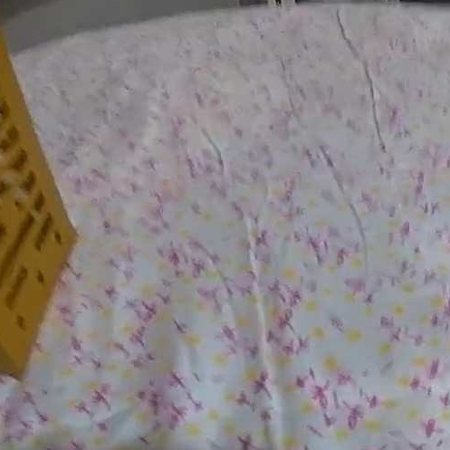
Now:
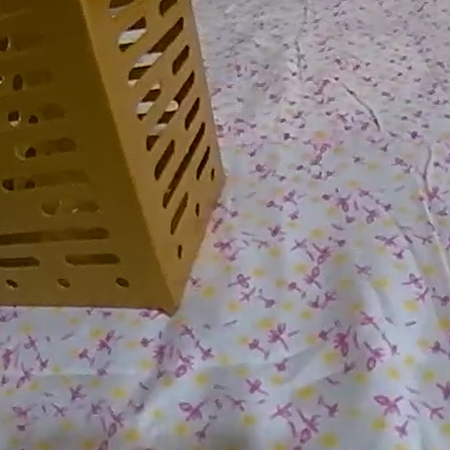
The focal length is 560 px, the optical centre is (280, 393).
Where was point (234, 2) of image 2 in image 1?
[114, 37]
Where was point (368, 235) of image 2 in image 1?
[191, 290]
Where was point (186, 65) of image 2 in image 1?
[15, 145]
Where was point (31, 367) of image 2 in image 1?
out of view
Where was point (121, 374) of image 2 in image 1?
out of view
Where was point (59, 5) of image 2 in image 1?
out of view
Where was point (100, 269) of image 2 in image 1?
out of view
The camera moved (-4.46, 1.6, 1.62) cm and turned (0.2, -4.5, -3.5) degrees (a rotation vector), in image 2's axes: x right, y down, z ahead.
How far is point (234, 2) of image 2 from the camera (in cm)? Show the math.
In image 1: (114, 37)
Lens distortion: too large to triangulate
Estimated depth ≈ 33.9 cm
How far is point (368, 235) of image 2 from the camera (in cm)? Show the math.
In image 1: (191, 290)
Lens distortion: too large to triangulate
Estimated depth ≈ 18.6 cm
